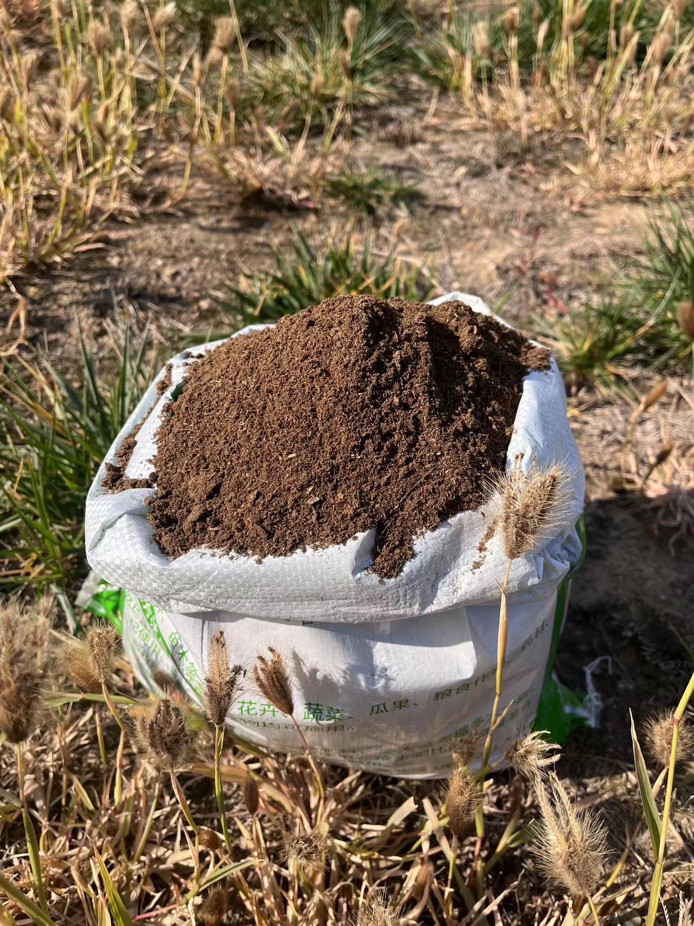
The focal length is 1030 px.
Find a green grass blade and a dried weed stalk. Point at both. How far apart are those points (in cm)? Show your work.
Green grass blade: at (646, 791), depth ≈ 68.2 cm
Dried weed stalk: at (219, 708), depth ≈ 71.5 cm
Difference in the image plane ≈ 29.1 cm
Depth difference = 71.5 − 68.2 = 3.3 cm
Distance = √(difference in the image plane² + depth difference²) = √(29.1² + 3.3²) = 29.3 cm
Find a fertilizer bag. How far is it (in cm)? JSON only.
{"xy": [349, 615], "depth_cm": 78.3}
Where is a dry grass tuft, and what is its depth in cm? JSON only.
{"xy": [568, 841], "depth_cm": 66.9}
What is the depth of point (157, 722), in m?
0.713
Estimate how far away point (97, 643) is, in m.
0.766
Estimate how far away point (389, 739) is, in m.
0.859
